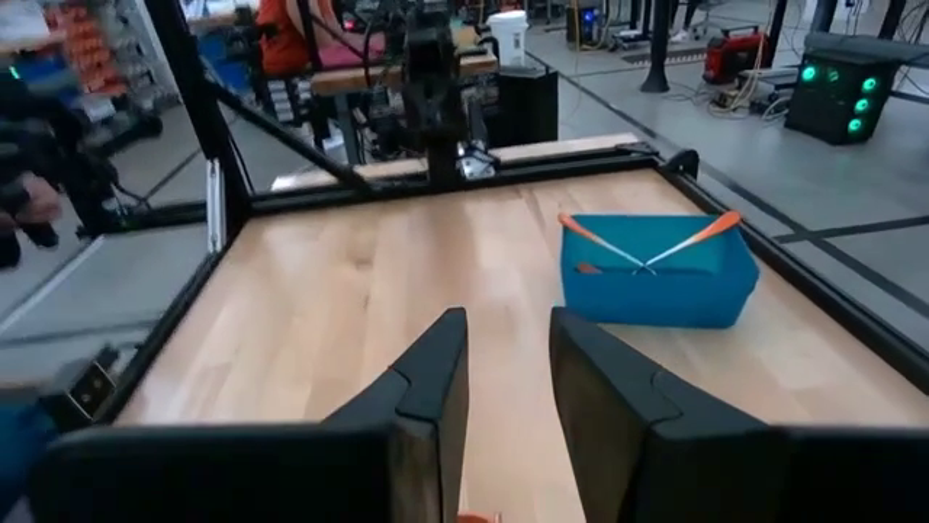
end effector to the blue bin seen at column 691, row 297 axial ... 32.3 centimetres
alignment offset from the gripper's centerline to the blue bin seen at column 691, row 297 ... Right by 21.1 centimetres; down by 13.8 centimetres
